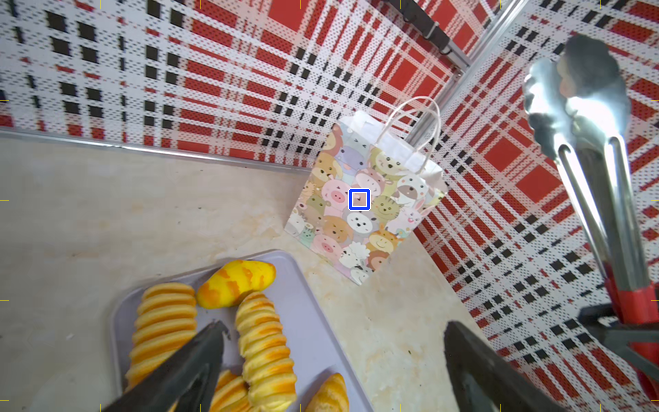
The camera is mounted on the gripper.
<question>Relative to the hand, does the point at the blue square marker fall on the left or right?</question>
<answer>Right</answer>
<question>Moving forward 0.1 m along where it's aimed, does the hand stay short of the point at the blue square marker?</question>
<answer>Yes</answer>
